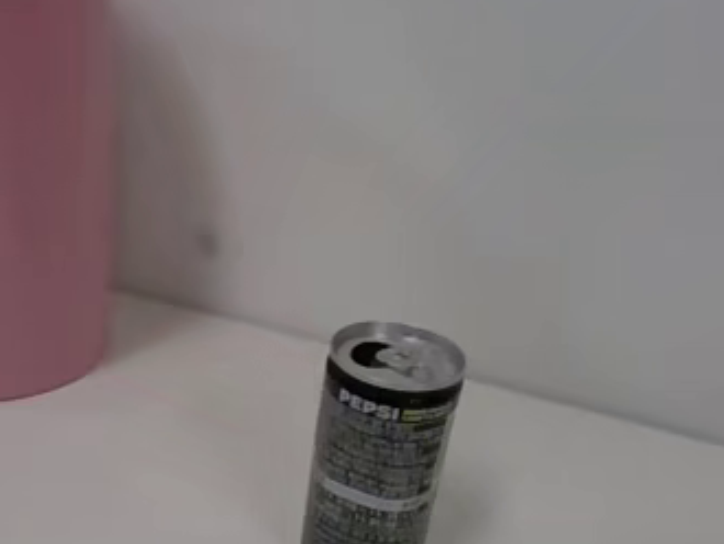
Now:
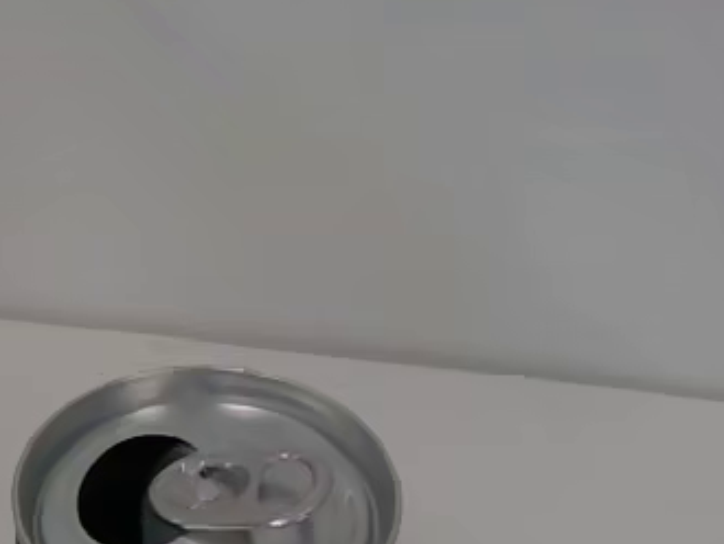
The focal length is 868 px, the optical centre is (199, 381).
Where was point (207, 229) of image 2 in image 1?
[408, 294]
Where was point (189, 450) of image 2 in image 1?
[392, 347]
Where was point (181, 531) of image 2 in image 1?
[385, 365]
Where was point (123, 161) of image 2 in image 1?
[367, 249]
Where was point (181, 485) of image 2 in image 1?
[387, 355]
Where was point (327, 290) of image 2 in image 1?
[476, 340]
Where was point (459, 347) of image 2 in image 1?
[554, 387]
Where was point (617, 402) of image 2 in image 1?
[649, 433]
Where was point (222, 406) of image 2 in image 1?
[406, 338]
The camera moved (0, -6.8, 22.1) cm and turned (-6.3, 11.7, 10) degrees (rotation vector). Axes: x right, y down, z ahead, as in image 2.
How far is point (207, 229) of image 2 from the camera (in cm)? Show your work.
Same point in image 1: (408, 294)
Lens distortion: small
With the camera's turn undone = (408, 294) rotated by (6.3, -11.7, -10) degrees = (203, 180)
Shift in y = 180 - 229 = -49 px
Pixels from centre = 180 - 381 = -201 px
Depth = (focal length · move down - pixels from centre · move ahead) / shift = (868 · (-6.8) - (-201) · 22.1) / (-49) = (-5902.4 - (-4442.1)) / (-49) = -1460.3 / (-49) = 29.8 cm
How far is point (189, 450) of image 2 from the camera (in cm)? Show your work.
Same point in image 1: (392, 347)
Lens distortion: small
With the camera's turn undone = (392, 347) rotated by (6.3, -11.7, -10) degrees = (197, 235)
Shift in y = 235 - 450 = -215 px
Pixels from centre = 235 - 381 = -146 px
Depth = (focal length · move down - pixels from centre · move ahead) / shift = (868 · (-6.8) - (-146) · 22.1) / (-215) = (-5902.4 - (-3226.6)) / (-215) = -2675.8 / (-215) = 12.4 cm
